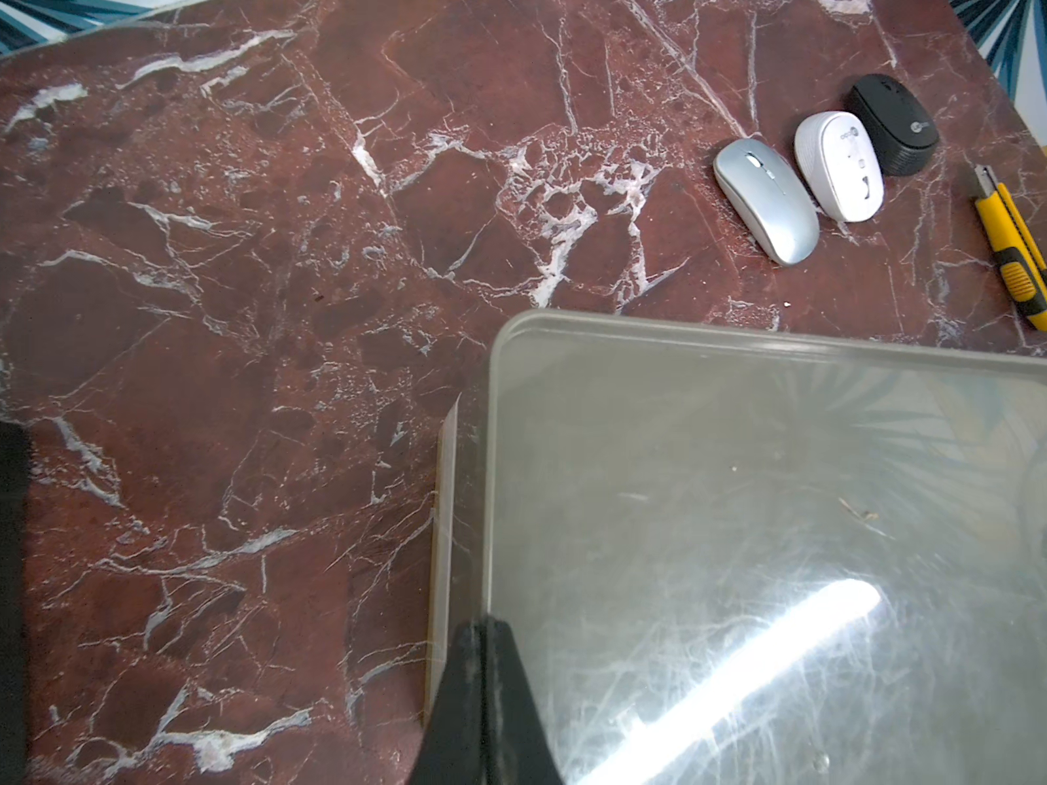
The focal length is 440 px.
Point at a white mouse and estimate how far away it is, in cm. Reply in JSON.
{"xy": [837, 159], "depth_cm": 37.9}
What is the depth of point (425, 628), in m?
0.293
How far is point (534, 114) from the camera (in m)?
0.369
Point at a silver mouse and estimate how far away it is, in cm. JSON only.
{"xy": [763, 189], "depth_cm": 36.6}
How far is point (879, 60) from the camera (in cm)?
44.4
